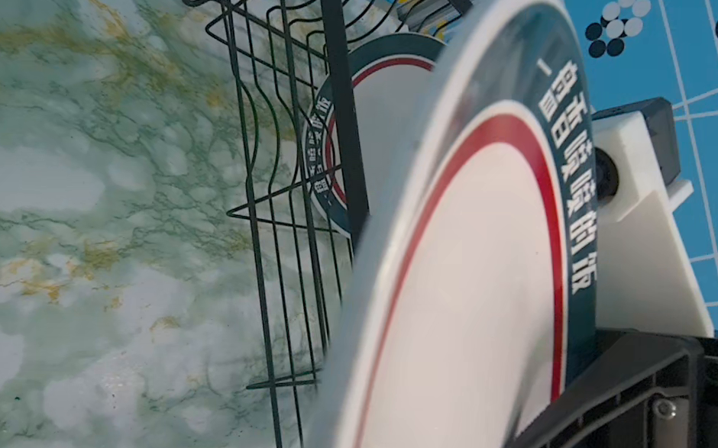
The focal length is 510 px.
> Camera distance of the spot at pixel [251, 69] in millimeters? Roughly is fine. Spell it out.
four hundred eighty-five millimetres
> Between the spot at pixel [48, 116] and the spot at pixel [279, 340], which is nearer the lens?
the spot at pixel [48, 116]
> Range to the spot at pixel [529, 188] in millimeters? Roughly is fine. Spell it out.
one hundred twenty-four millimetres
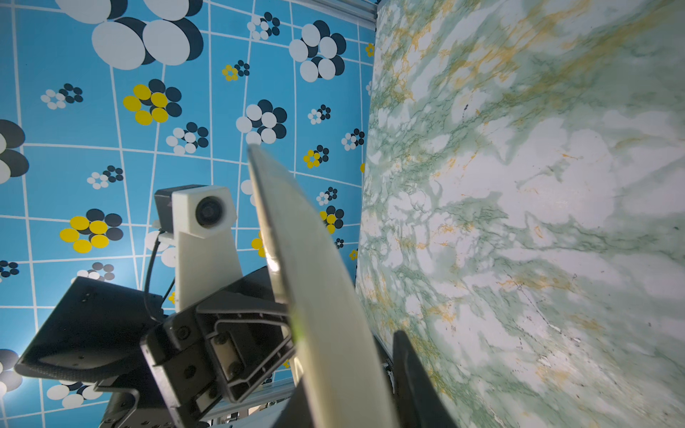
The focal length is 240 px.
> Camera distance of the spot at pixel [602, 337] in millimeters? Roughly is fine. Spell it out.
one hundred ninety-three millimetres
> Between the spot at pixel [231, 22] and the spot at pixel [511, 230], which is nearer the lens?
the spot at pixel [511, 230]
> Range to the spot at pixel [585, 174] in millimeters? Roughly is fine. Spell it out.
two hundred five millimetres
